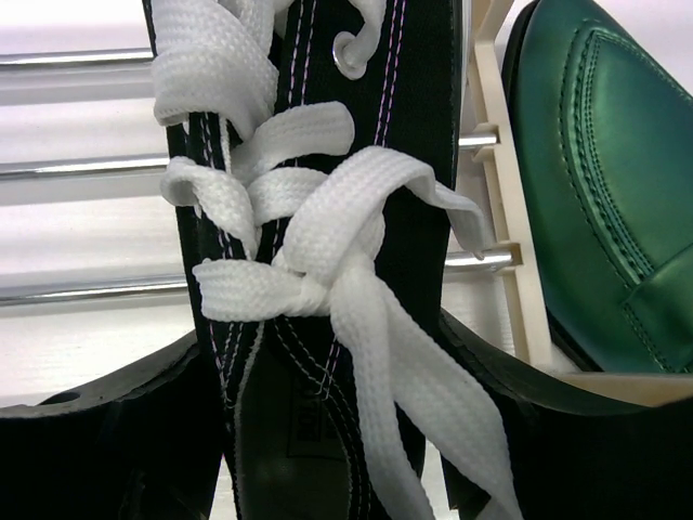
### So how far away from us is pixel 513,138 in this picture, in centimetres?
19.7 centimetres

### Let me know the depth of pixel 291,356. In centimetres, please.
9.4 centimetres

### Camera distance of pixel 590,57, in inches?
7.2 inches

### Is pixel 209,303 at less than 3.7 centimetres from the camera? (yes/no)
No

